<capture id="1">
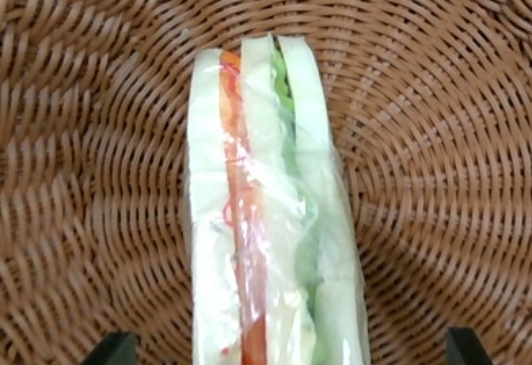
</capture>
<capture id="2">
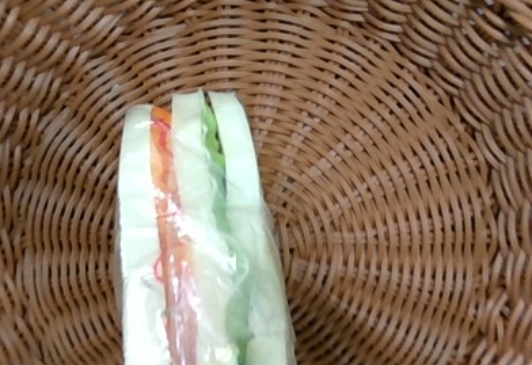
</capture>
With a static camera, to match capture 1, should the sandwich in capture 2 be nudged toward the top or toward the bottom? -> toward the top
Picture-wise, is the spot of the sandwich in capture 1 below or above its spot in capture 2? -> above
